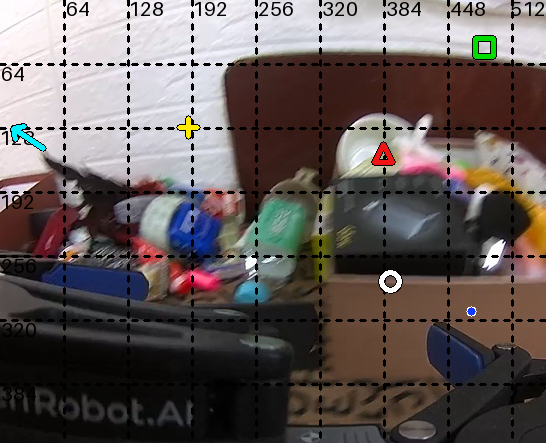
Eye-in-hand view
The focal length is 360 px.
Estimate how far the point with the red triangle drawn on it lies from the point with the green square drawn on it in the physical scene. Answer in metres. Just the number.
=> 0.22
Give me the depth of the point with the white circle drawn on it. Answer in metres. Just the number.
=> 0.23
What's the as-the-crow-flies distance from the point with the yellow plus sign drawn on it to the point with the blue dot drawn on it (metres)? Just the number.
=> 0.47
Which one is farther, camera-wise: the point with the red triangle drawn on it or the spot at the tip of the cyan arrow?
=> spot at the tip of the cyan arrow
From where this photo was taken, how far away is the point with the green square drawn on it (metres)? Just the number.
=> 0.41
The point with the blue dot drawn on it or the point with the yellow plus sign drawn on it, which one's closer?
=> point with the blue dot drawn on it
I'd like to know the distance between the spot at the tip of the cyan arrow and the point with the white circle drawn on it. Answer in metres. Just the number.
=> 0.75
